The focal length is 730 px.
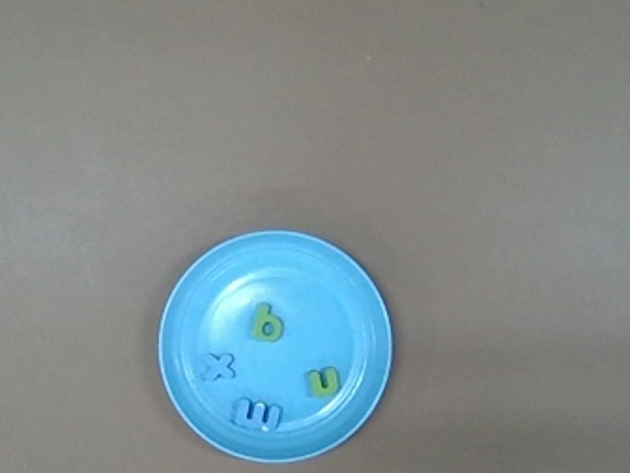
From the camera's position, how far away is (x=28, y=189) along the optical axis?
0.63m

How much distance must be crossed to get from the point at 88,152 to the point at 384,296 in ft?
0.95

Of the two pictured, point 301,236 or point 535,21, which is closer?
point 301,236

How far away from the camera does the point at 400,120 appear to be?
2.155 ft

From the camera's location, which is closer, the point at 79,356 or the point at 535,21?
the point at 79,356

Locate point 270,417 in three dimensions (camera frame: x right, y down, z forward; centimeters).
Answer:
(-4.0, 16.0, 62.7)

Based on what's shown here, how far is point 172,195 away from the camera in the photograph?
0.64 metres

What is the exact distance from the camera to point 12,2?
0.64 meters

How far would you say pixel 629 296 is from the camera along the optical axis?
0.66m

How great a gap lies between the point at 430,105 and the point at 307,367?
25.5cm

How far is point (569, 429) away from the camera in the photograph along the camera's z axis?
650mm

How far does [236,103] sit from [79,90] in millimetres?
139

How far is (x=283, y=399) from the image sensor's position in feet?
2.07

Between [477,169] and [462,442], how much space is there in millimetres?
244

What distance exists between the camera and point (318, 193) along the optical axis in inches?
25.53

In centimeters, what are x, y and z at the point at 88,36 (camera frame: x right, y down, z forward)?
(-19.9, -17.5, 64.5)

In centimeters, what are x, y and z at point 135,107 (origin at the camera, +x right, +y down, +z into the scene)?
(-15.8, -11.2, 64.4)

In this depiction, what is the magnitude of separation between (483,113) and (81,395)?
43.6 cm

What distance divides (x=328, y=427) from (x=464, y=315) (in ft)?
0.52

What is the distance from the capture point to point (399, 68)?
0.66 meters
